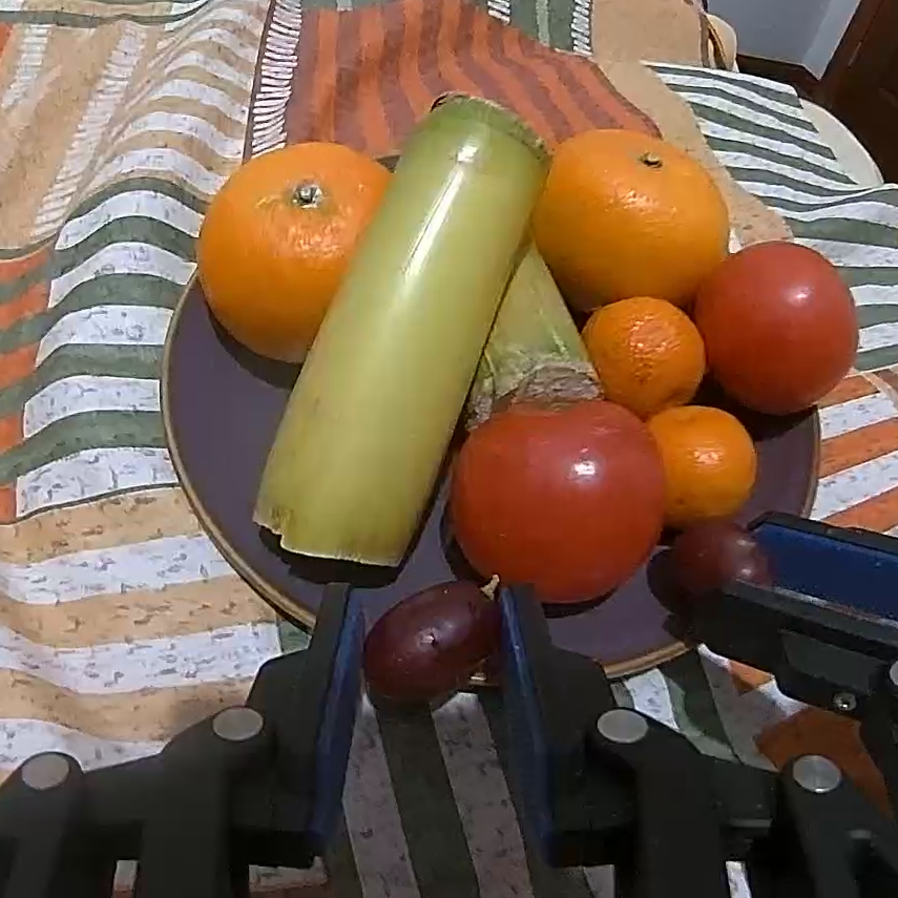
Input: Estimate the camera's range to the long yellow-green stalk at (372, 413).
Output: Depth: 12.8 cm.
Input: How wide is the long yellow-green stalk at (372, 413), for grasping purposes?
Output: Somewhere near 3.4 cm.
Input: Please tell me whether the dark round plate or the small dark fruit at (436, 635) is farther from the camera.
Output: Looks like the dark round plate.
